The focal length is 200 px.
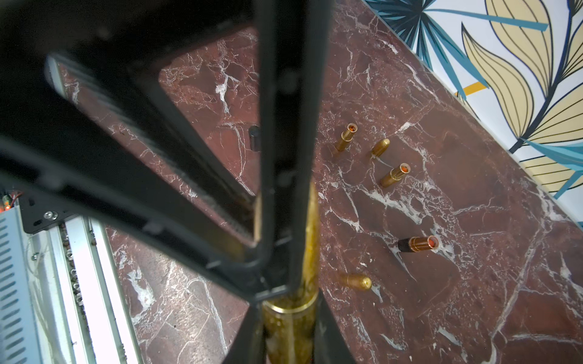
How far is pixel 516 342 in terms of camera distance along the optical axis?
302mm

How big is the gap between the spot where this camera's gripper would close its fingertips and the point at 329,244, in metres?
0.244

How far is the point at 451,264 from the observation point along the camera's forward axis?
33.3 centimetres

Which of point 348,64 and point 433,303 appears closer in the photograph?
point 433,303

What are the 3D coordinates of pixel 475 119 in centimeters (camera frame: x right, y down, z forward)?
(41.4, -12.2, 44.8)

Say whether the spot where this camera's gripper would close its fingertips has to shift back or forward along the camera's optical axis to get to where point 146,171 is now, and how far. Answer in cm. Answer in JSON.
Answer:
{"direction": "back", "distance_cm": 5.5}

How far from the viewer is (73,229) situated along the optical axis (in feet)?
0.969

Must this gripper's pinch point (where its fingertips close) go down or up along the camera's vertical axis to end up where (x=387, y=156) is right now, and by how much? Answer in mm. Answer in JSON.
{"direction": "up", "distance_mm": 92}

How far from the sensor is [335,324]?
0.230ft

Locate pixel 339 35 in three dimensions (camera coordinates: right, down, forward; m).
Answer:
(0.131, -0.328, 0.500)

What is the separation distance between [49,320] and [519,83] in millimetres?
833

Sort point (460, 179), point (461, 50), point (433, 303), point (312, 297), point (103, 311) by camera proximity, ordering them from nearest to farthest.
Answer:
point (312, 297) < point (103, 311) < point (433, 303) < point (460, 179) < point (461, 50)

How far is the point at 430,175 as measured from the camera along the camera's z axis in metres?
0.387

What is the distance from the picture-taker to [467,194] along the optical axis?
0.380 meters

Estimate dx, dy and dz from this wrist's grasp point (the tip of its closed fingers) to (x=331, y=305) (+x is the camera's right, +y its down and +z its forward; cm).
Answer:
(6.4, 11.9, 20.0)

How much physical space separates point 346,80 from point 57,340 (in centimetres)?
59.9

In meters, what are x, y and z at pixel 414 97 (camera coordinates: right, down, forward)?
(0.284, -0.169, 0.452)

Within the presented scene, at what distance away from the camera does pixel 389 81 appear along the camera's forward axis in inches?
18.16

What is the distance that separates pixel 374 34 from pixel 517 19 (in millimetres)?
253

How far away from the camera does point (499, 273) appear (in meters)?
0.335

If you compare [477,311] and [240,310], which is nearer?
[240,310]

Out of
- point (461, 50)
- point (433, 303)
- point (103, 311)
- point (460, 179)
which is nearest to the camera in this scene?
point (103, 311)

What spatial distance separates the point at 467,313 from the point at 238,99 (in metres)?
0.508

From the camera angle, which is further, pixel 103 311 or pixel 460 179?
pixel 460 179

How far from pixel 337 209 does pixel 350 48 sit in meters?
0.373

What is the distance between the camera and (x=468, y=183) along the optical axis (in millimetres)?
390

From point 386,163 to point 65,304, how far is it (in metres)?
0.520
